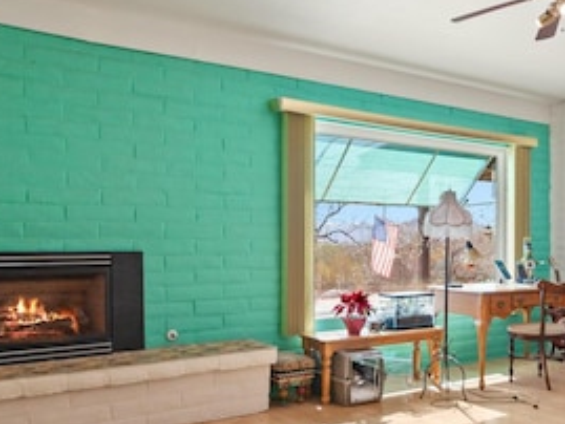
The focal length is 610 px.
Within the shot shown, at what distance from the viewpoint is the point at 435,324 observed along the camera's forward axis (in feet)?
17.4

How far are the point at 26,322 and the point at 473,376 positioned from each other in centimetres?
367

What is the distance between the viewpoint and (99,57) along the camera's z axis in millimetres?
4407

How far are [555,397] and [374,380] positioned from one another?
1443 millimetres

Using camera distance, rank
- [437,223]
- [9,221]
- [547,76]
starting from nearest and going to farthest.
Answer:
[9,221] < [437,223] < [547,76]

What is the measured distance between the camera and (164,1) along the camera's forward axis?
13.9 ft

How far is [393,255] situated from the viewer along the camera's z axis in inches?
224

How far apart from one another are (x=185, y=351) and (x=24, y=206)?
1.39 metres

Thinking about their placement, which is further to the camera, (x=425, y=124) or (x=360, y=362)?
(x=425, y=124)

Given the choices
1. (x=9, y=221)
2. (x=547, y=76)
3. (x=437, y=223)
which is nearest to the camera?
(x=9, y=221)

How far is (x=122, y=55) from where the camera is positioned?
4.49 m

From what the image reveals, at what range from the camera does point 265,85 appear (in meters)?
4.95

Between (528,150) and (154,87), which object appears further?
(528,150)

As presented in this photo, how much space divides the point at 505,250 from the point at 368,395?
2.62 meters

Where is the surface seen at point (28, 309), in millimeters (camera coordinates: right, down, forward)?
(-1592, 637, 4172)

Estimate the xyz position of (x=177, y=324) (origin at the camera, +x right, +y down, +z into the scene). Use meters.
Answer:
(-0.73, 0.83, 4.56)

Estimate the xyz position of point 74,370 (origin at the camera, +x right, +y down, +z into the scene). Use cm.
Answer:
(-121, 96, 383)

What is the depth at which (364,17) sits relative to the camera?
4411 mm

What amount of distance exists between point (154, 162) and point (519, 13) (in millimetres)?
2865

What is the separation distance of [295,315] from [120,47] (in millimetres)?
2328

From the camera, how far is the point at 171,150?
459cm

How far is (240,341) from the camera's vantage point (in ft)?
15.3

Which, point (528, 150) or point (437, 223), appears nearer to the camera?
point (437, 223)
